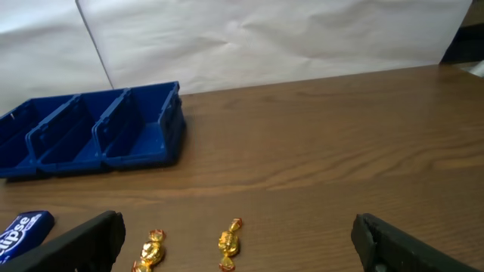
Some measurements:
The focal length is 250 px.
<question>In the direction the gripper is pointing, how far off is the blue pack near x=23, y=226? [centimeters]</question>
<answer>12.5</answer>
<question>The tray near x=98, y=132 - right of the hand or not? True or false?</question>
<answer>False</answer>
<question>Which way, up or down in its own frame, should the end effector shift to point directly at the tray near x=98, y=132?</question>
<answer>down</answer>
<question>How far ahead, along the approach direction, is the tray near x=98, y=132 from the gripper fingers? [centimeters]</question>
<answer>23.7</answer>
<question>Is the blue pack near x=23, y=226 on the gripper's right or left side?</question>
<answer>left</answer>
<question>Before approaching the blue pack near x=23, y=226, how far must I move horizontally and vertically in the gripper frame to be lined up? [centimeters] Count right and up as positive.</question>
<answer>[-25.4, -15.1]</answer>
